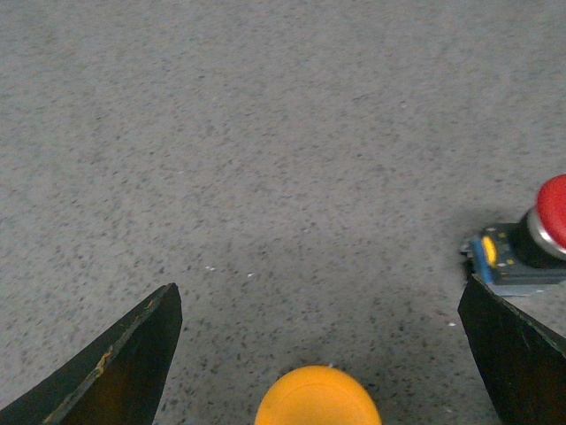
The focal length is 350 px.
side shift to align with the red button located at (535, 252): 4 inches right
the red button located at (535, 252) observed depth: 6 inches
